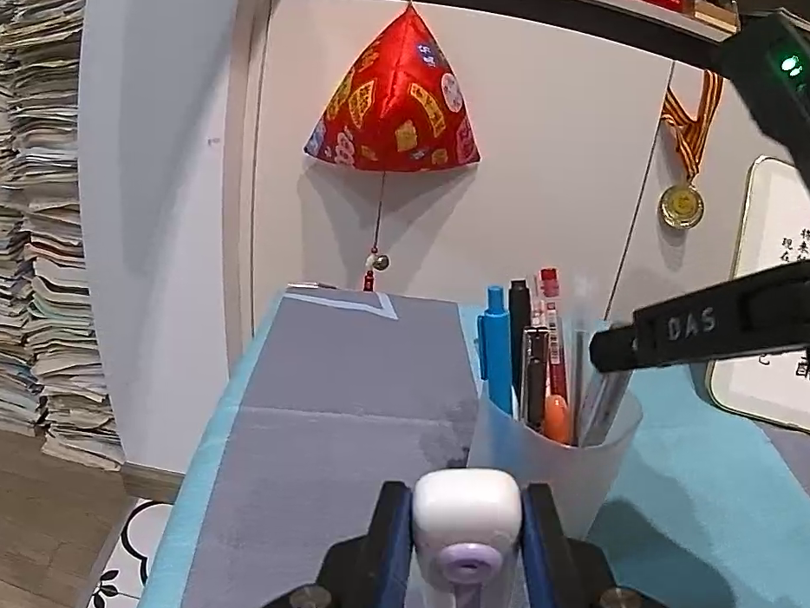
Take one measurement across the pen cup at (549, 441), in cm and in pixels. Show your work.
Physical size ≈ 6.7 cm
Edge pixels: (479, 411), (618, 472)
Size in the image = sqrt((618 - 479)^2 + (472 - 411)^2) = 152 px
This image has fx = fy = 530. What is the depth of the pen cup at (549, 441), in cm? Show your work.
Depth = focal length * physical size / size in the image = 530 * 6.7 / 152 = 23.4 cm
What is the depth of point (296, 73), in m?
0.56
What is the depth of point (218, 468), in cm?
27.9
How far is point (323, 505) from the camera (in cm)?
27.5
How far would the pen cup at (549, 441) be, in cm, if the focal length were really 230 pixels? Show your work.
Depth = focal length * physical size / size in the image = 230 * 6.7 / 152 = 10.1 cm
